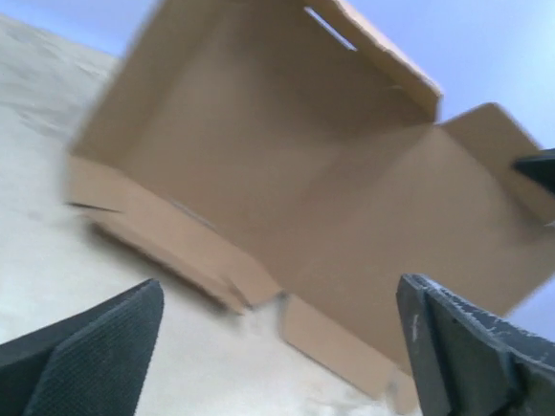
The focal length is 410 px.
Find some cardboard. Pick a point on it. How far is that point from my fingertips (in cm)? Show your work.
Where the fingertips would meet: pixel (286, 282), depth ~ 14.8 cm
Cardboard: pixel (267, 164), depth ~ 45.5 cm
Forward = object depth - fingertip depth = 45.5 - 14.8 = 30.7 cm
Right of the fingertips ~ -3.8 cm
Down from the fingertips ~ -8.1 cm
Total distance = sqrt(forward**2 + right**2 + down**2) = sqrt(30.7**2 + (-3.8)**2 + (-8.1)**2) = 32.0 cm
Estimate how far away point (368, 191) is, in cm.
44.9
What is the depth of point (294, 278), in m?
0.493
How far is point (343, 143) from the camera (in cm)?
44.1
